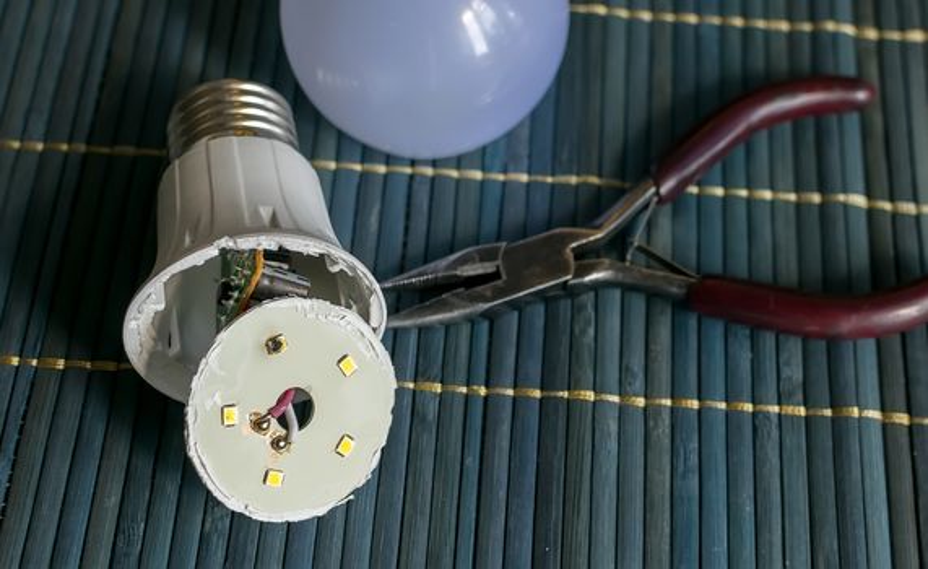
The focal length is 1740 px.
Q1. Could you estimate how far the circular led board is from the camera?
[a] 0.185 metres
[b] 0.342 metres
[c] 0.054 metres
[d] 0.100 metres
A1. [b] 0.342 metres

Q2. How much distance separates the camera from the threaded lamp base?
[a] 0.368 metres
[b] 0.172 metres
A2. [a] 0.368 metres

Q3. I need the actual distance from the circular led board located at (259, 386) to the threaded lamp base located at (229, 114), not the on-screen one.
[a] 0.062 metres
[b] 0.258 metres
[c] 0.127 metres
[d] 0.030 metres
A3. [a] 0.062 metres

Q4. If you measured straight from the spot at pixel (47, 238) to the spot at pixel (585, 95) with a ruler, what would you get?
[a] 0.075 metres
[b] 0.127 metres
[c] 0.027 metres
[d] 0.045 metres
A4. [b] 0.127 metres

